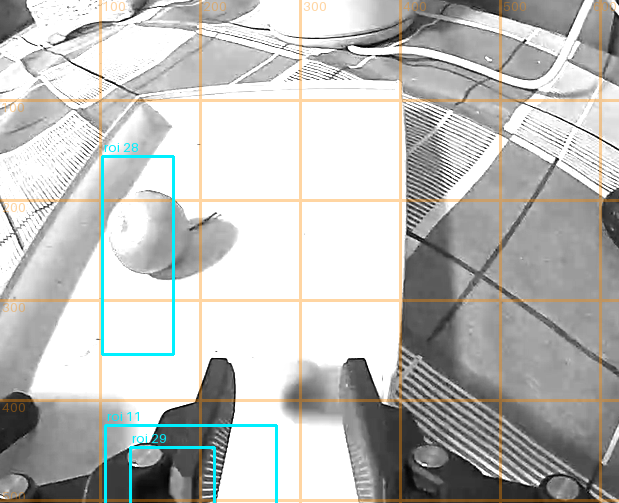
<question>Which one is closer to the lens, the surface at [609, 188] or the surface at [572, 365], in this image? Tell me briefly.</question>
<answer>The closer one is the surface at [572, 365].</answer>
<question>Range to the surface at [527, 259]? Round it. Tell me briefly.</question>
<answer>I'd say 21 cm.</answer>
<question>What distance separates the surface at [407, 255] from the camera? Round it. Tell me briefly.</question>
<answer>Looks like 21 cm.</answer>
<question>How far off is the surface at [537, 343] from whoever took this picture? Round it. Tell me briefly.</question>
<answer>It's about 18 cm away.</answer>
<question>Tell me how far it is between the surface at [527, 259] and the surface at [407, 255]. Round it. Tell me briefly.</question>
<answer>The distance is about 6 cm.</answer>
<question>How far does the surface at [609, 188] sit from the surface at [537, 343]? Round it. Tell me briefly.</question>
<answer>Somewhere around 13 cm.</answer>
